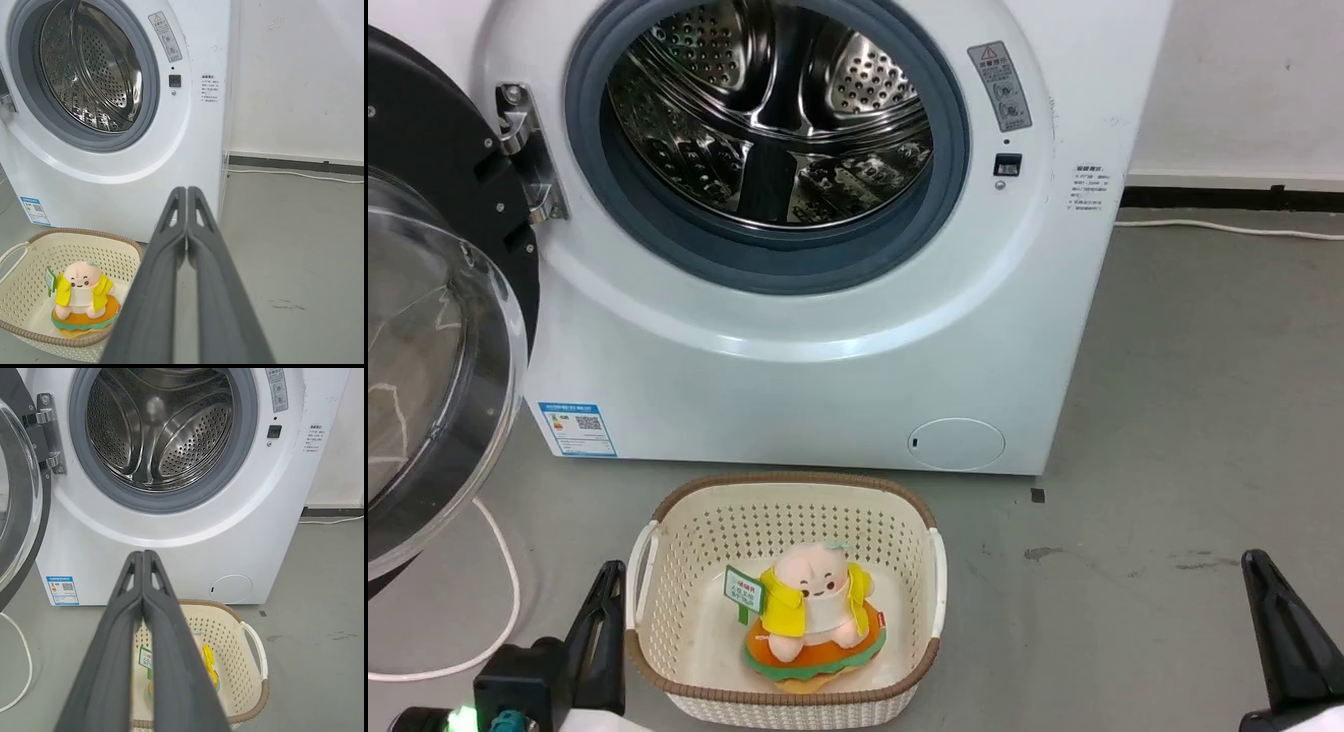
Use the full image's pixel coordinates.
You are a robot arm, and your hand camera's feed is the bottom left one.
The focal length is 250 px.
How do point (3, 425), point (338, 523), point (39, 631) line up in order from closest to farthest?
1. point (3, 425)
2. point (39, 631)
3. point (338, 523)

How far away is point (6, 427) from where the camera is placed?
0.808 ft

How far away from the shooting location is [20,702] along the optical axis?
0.473 m

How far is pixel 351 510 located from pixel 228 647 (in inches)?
39.47

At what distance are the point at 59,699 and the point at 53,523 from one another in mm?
373

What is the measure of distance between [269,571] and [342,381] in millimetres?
403

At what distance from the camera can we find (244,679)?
0.477 m

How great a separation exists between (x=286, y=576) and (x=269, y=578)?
241 millimetres

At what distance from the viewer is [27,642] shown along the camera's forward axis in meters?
0.580

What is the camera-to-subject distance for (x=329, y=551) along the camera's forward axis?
99.7 cm

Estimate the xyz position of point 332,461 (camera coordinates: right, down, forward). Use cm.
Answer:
(60.7, -36.2, 105.6)

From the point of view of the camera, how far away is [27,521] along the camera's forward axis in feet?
1.014

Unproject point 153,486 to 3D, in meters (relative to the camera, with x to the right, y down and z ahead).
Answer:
(-0.063, -0.140, 0.536)

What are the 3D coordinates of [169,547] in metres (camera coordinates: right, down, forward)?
(-0.032, -0.006, 0.565)

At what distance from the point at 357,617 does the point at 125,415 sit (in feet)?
2.907

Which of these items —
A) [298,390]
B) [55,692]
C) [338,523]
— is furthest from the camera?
[338,523]

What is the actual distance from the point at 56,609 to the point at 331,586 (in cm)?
85.2

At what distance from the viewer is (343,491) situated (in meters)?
1.148

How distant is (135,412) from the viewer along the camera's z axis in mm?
712

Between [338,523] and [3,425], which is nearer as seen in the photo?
[3,425]

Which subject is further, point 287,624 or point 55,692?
point 287,624

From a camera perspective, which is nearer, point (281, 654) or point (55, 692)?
point (55, 692)

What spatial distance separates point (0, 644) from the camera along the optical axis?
22.39 inches
